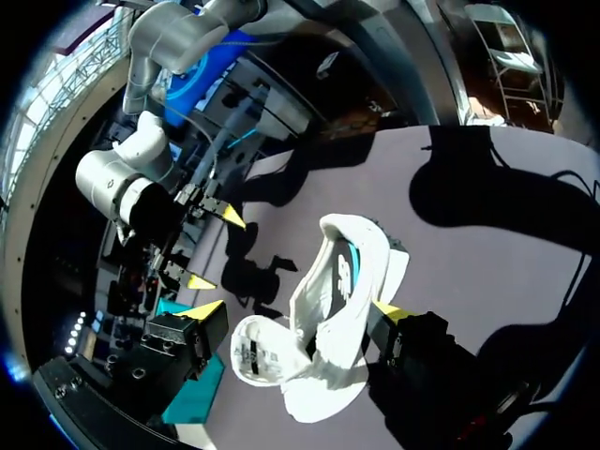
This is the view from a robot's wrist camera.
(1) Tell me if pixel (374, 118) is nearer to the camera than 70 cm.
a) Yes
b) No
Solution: b
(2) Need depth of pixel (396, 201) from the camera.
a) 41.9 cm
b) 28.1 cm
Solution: b
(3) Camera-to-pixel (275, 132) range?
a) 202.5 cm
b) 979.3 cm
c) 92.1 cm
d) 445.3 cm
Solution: a
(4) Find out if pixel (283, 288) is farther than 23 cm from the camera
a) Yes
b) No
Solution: a
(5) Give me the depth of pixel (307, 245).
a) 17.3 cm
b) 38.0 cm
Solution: b
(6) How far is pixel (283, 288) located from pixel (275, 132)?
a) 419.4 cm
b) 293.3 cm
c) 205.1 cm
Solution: c
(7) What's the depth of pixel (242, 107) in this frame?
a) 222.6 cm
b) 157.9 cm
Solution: a
